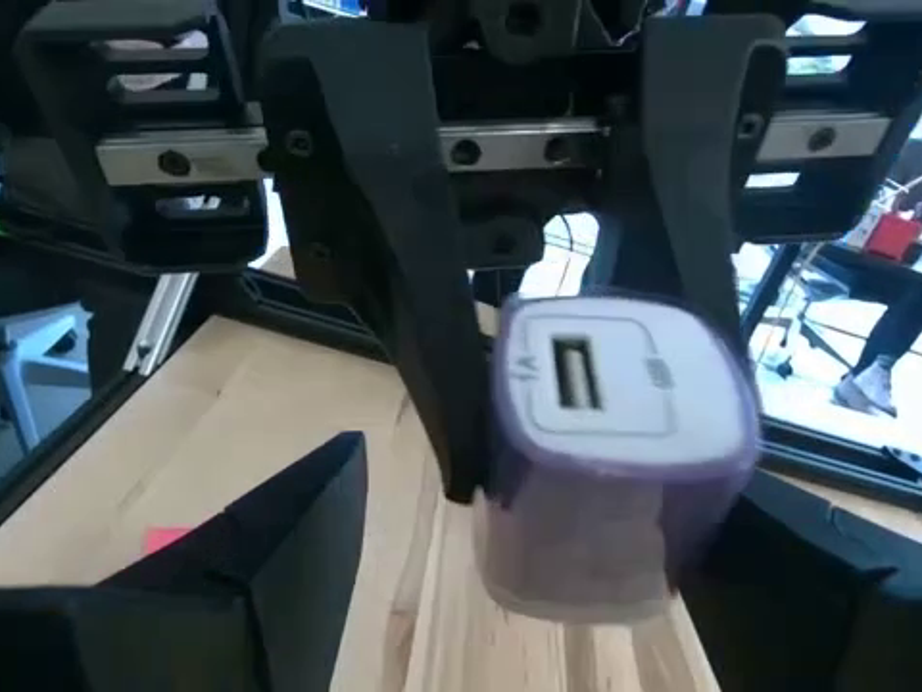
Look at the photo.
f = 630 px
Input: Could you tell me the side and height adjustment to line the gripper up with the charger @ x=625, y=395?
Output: right: 0.3 in, up: 1.0 in
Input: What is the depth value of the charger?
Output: around 2.7 in
